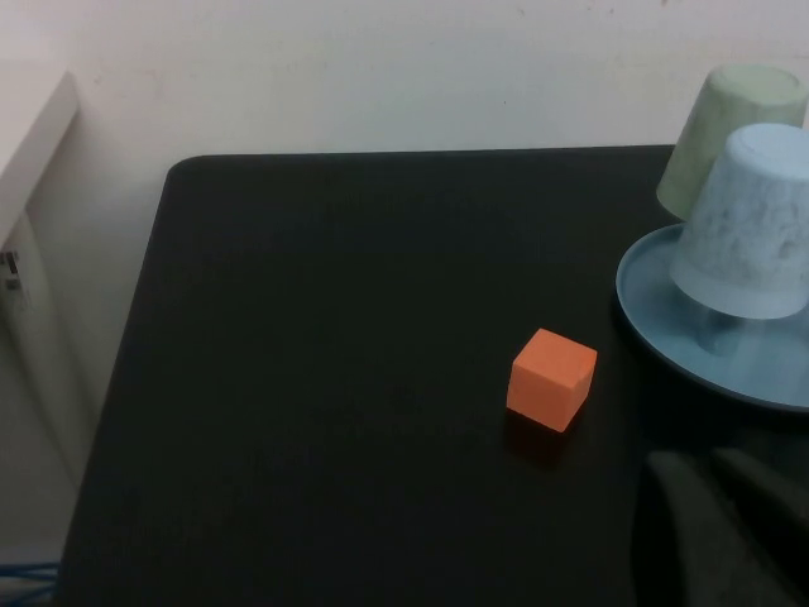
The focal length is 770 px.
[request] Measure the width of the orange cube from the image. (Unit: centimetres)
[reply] Measured across, the orange cube comes to 4.8 centimetres.
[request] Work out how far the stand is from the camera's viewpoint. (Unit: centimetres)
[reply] From the lens, the stand is about 50.3 centimetres away.
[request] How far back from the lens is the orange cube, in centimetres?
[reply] The orange cube is at a depth of 42.4 centimetres.
